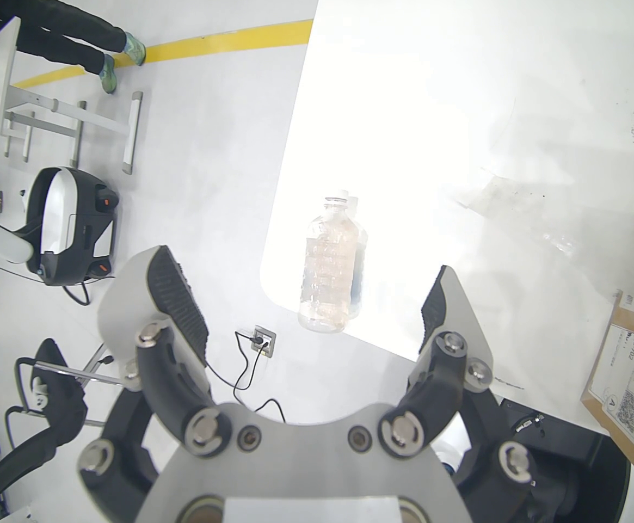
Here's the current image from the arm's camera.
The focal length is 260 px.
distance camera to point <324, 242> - 348 millimetres.
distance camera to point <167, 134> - 1337 millimetres.
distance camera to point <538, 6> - 254 millimetres.
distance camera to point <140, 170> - 1433 millimetres.
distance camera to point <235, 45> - 1148 millimetres.
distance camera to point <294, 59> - 1046 millimetres.
